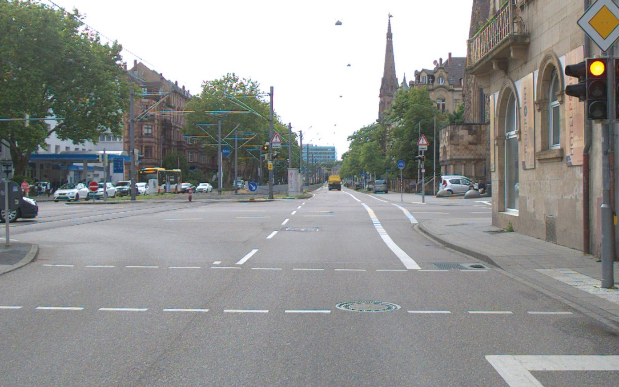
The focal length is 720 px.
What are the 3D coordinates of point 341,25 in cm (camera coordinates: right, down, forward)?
(163, -830, 3685)

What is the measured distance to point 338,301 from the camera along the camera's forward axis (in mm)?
8784

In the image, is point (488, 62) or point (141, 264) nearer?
point (141, 264)

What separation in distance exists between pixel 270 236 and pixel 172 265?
23.4 feet

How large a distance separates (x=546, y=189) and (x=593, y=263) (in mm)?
4052

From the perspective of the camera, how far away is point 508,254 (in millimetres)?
13478

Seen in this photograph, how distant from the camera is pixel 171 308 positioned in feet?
27.1

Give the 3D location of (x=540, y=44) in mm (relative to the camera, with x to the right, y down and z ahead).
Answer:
(5406, -3326, 16470)

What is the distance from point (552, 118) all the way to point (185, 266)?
915 cm

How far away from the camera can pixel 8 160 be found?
7975cm

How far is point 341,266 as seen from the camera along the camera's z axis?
1267 cm

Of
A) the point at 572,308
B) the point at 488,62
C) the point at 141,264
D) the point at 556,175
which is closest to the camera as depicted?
the point at 572,308

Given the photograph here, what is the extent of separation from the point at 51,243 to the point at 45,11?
210 ft

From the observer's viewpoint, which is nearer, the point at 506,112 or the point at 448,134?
the point at 506,112

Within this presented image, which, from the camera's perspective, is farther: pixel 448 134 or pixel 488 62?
pixel 448 134

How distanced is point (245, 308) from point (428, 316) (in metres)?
2.10

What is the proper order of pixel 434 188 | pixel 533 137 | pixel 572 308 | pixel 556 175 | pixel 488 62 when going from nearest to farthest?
pixel 572 308
pixel 556 175
pixel 533 137
pixel 488 62
pixel 434 188

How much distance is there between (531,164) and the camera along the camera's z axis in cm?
1739

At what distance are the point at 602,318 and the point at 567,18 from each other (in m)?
8.56

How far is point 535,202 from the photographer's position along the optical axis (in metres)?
17.1

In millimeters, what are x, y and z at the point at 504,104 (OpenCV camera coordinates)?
(5653, -2448, 20518)

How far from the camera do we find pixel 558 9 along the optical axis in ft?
49.7

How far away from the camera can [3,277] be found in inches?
419
